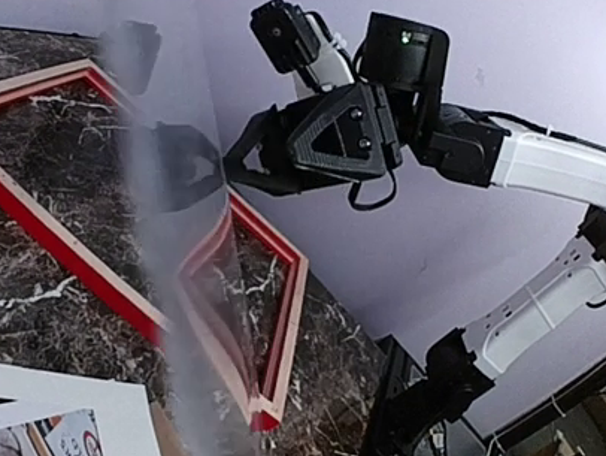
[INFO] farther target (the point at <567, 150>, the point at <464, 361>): point at <464, 361>
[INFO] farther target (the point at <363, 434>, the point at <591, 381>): point at <591, 381>
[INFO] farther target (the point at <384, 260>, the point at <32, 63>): point at <384, 260>
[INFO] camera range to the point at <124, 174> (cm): 57.1
